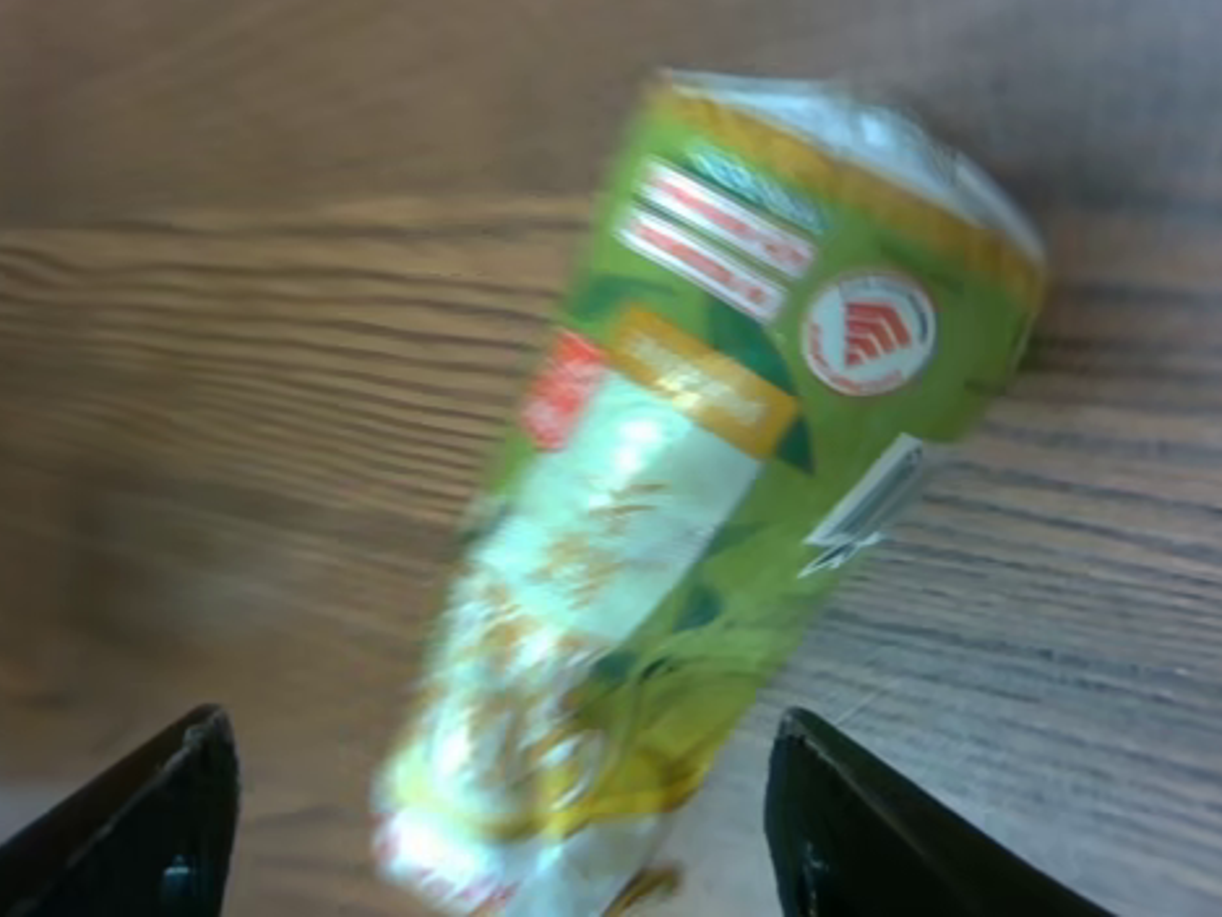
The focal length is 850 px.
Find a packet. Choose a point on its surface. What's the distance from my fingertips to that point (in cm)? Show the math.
Where the fingertips would meet: pixel (496, 754), depth ≈ 9.5 cm
Packet: pixel (798, 313), depth ≈ 10.0 cm
Forward = object depth − fingertip depth = 10.0 − 9.5 = 0.5 cm
Right of the fingertips ≈ 3.6 cm
Down from the fingertips ≈ -5.0 cm
Straight-line distance = √(forward² + right² + down²) = √(0.5² + 3.6² + (-5.0)²) = 6.2 cm
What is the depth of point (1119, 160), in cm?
11.8
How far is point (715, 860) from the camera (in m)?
0.176
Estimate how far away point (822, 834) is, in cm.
8.0
